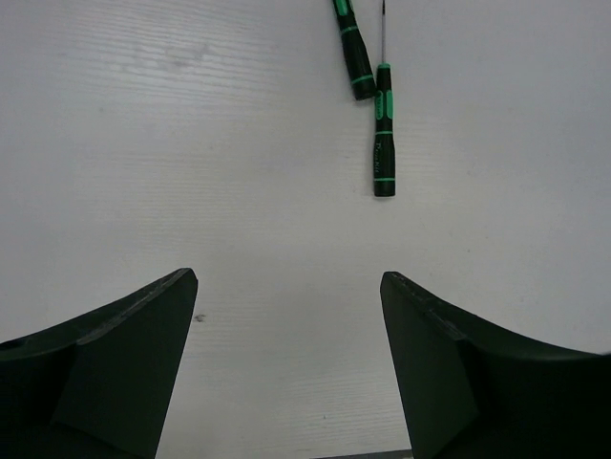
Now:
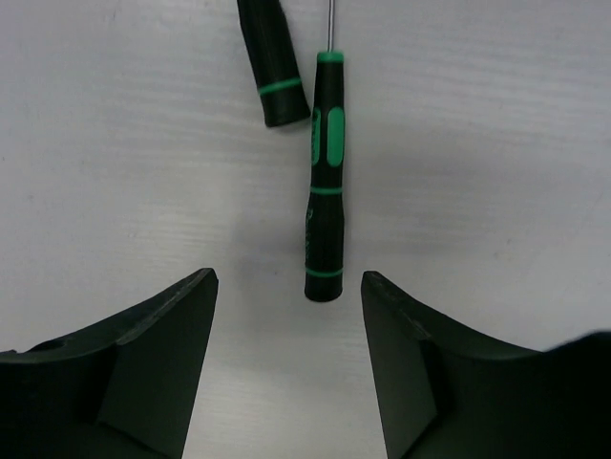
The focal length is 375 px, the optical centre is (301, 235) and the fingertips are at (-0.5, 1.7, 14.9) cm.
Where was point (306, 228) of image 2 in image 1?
[375, 155]
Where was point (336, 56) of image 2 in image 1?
[387, 66]
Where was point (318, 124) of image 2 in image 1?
[381, 98]
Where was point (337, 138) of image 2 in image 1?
[390, 104]
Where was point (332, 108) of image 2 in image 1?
[388, 90]
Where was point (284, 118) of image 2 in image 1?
[367, 93]
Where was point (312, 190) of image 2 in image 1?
[377, 133]
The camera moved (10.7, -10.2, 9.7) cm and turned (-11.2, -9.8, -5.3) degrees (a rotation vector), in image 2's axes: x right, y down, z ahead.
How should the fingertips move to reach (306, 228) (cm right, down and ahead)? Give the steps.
Match in image 1: (375, 155)
Lens distortion: small
Corrected for the turn = (375, 155) rotated by (11.2, 9.8, 5.3) degrees = (464, 79)
Disparity in x = 464 - 306 = 158 px
Pixels from centre = 464 - 301 = 163 px
Depth = (focal length · move right - pixels from centre · move ahead) / disparity = (375 · 10.7 - 163 · 9.7) / 158 = (4012.5 - 1581.1) / 158 = 2431.4 / 158 = 15.4 cm
Right of the camera = (x - centre x) · depth / focal length = (306 - 301) · 15.4 / 375 = 0.2 cm
Down from the camera = (y - centre y) · depth / focal length = (228 - 235) · 15.4 / 375 = -0.3 cm
From the fingertips = (right, down, depth) - fingertips = (0.2, -0.3, 15.4) - (-0.5, 1.7, 14.9) = (0.7, -2.0, 0.5) cm
Between the fingers? no
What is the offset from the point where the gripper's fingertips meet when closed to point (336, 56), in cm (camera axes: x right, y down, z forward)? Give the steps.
Match in image 1: (387, 66)
Lens distortion: small
Corrected for the turn = (387, 66) rotated by (11.2, 9.8, 5.3) degrees = (496, -33)
Disparity in x = 496 - 336 = 160 px
Pixels from centre = 496 - 301 = 195 px
Depth = (focal length · move right - pixels from centre · move ahead) / disparity = (375 · 10.7 - 195 · 9.7) / 160 = (4012.5 - 1891.5) / 160 = 2121 / 160 = 13.3 cm
Right of the camera = (x - centre x) · depth / focal length = (336 - 301) · 13.3 / 375 = 1.2 cm
Down from the camera = (y - centre y) · depth / focal length = (56 - 235) · 13.3 / 375 = -6.3 cm
From the fingertips = (right, down, depth) - fingertips = (1.2, -6.3, 13.3) - (-0.5, 1.7, 14.9) = (1.7, -8.0, -1.6) cm
Between the fingers? no
